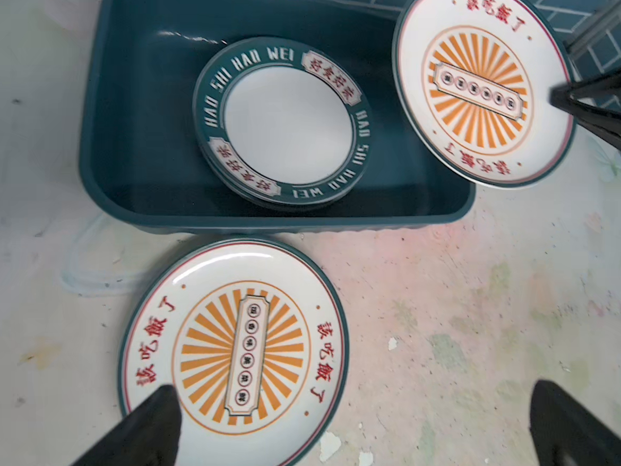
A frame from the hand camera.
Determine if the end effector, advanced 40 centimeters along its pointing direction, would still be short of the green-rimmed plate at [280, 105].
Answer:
no
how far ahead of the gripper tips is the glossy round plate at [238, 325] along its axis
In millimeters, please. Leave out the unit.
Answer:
173
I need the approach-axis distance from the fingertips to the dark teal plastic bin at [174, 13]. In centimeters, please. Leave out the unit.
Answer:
34.5
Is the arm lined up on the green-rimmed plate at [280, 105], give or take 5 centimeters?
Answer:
no
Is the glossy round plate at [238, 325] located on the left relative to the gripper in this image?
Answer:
yes
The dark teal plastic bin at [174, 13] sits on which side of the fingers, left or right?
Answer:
left
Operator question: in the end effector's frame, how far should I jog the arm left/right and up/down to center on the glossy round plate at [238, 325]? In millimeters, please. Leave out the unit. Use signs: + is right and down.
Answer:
(-99, 152)
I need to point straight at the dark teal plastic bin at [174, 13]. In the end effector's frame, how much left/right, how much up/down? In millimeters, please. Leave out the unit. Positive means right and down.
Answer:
(-179, -77)
